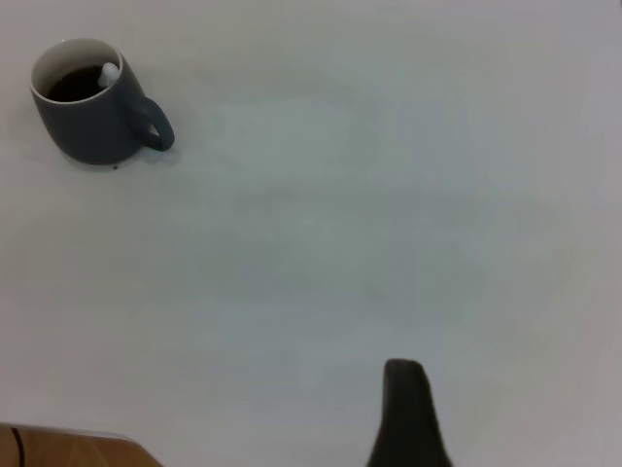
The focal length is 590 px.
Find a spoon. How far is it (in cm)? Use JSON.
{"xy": [110, 72], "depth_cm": 52.3}
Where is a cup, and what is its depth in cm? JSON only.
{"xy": [92, 126], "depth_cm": 52.3}
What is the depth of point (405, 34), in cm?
66.7
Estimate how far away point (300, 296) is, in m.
0.508
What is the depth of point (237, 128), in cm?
59.9
